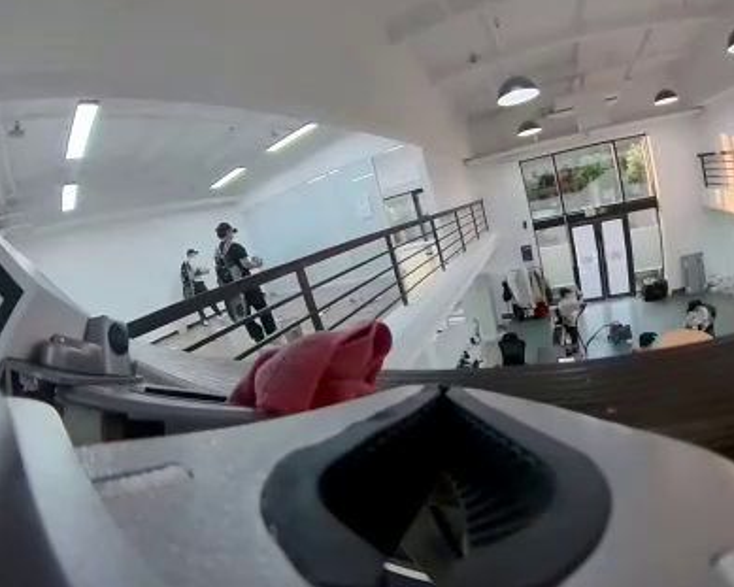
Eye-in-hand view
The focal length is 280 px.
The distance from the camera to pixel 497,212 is 6.61 m.
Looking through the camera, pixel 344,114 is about 2.51 m away.
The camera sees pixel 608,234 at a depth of 5.46 m.
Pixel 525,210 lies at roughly 6.24 m from the camera.
